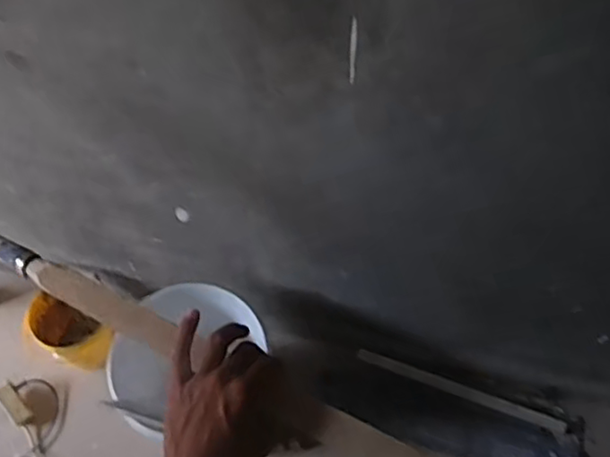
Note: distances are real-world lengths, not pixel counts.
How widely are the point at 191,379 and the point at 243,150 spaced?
0.505 meters

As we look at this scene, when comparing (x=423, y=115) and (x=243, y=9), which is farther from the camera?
(x=423, y=115)

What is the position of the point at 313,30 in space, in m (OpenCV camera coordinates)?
(0.010, -0.225, 0.720)

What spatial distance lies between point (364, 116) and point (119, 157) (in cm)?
46.1

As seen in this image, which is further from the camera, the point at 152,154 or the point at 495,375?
the point at 495,375

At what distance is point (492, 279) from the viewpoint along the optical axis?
1.131m

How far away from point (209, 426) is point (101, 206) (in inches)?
31.63

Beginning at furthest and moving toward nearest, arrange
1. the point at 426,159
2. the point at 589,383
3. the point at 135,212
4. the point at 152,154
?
the point at 589,383, the point at 135,212, the point at 152,154, the point at 426,159

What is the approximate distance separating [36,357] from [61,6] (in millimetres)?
1011

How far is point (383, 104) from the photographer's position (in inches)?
31.52

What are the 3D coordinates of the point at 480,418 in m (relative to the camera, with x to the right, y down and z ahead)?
(0.394, 0.427, 1.441)

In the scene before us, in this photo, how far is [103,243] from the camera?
1.363 meters

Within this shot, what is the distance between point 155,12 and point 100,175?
44.7cm

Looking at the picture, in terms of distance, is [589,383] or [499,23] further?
[589,383]

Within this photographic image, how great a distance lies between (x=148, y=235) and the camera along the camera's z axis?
1281 millimetres

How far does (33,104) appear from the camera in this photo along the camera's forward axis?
3.229 feet

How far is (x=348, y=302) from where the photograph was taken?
129.8cm

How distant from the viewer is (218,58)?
79.4cm

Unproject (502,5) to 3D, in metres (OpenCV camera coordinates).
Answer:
(0.206, -0.232, 0.668)

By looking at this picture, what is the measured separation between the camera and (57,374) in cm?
150.2

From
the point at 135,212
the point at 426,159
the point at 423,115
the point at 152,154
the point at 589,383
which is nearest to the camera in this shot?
the point at 423,115

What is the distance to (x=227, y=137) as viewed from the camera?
939 mm

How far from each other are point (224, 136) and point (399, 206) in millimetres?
298
